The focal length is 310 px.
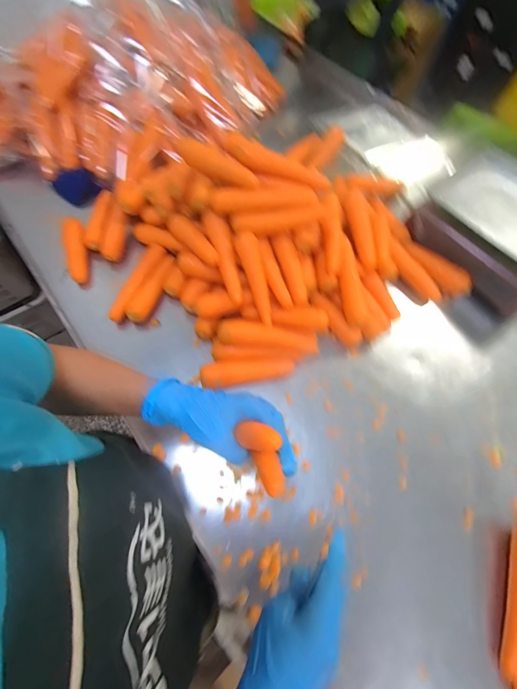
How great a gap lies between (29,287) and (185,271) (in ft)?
3.058

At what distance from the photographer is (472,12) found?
4.506 feet

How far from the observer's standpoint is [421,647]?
43.4cm

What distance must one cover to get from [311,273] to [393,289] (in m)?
0.208

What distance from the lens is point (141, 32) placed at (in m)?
0.710

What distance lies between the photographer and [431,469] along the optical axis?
0.533 meters

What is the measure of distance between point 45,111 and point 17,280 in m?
0.662

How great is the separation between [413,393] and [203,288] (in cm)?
45.8

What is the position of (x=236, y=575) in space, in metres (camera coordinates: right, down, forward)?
(-0.033, 0.350, 0.468)

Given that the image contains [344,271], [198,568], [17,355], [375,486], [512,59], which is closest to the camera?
[17,355]

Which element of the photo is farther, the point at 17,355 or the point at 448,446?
the point at 448,446

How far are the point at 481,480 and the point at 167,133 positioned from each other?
3.179ft

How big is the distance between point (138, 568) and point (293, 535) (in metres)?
0.277

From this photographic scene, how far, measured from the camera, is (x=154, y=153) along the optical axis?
74.2 centimetres

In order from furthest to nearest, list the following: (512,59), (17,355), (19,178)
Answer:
1. (512,59)
2. (19,178)
3. (17,355)

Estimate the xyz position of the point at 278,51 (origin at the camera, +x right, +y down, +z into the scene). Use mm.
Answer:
(68, -1010, 1064)

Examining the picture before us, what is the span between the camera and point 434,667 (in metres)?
0.427

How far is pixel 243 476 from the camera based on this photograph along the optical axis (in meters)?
0.518

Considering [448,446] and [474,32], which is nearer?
[448,446]

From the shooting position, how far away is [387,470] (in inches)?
21.08

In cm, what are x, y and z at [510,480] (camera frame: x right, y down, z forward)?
(43.0, 23.1, 52.7)

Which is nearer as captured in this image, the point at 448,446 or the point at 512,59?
the point at 448,446

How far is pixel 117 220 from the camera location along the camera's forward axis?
2.220ft
